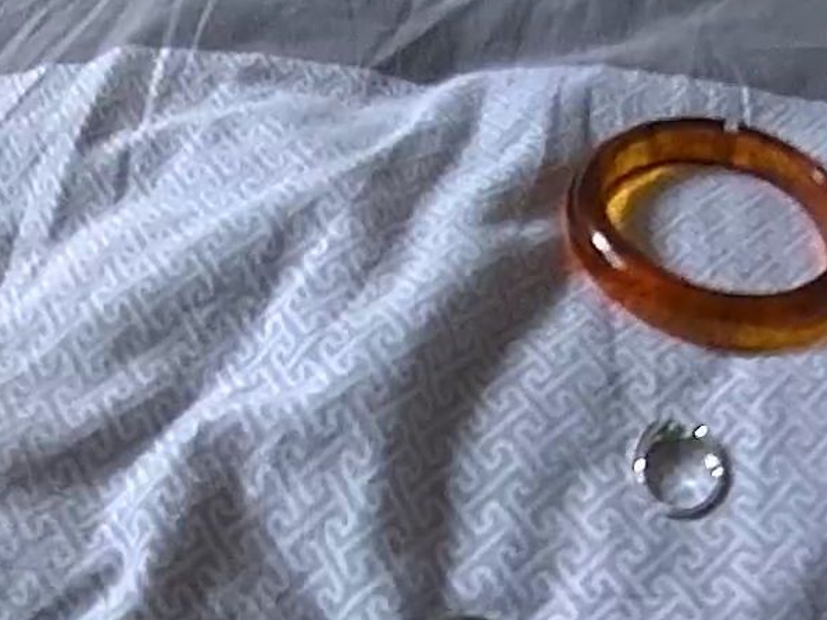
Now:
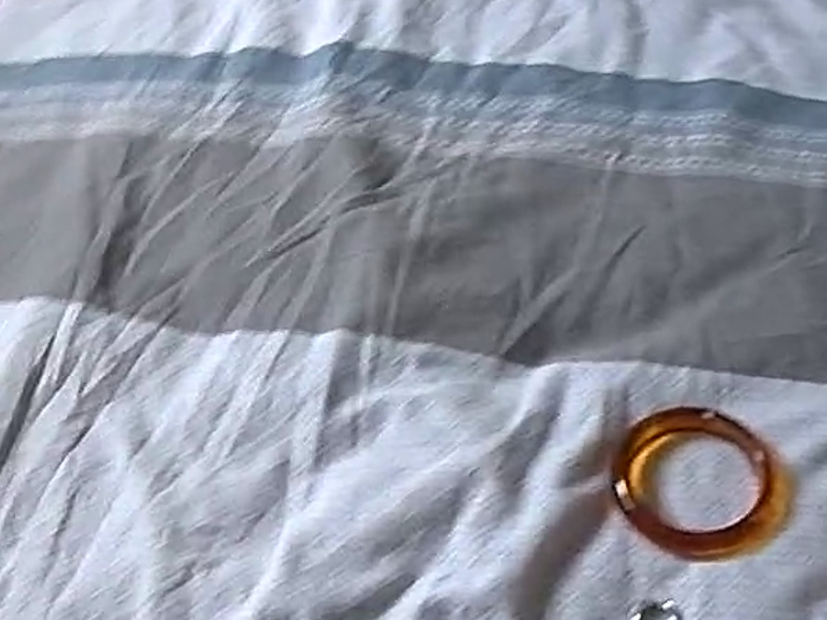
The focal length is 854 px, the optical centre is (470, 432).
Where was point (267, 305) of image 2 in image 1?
[33, 45]
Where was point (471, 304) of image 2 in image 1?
[332, 7]
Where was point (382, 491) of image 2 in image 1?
[147, 248]
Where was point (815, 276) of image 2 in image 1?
out of view
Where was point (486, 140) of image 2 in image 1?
out of view
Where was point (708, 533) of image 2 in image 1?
[759, 299]
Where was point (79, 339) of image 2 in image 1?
out of view
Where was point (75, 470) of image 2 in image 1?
out of view
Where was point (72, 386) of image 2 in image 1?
out of view
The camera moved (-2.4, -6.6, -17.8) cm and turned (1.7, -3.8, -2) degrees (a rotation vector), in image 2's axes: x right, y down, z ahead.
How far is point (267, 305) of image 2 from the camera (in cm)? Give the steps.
Same point in image 1: (33, 45)
Lens distortion: too large to triangulate
Depth by eye ≈ 43.7 cm
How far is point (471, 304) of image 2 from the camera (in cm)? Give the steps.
Same point in image 1: (332, 7)
Lens distortion: too large to triangulate
Depth by eye ≈ 43.6 cm
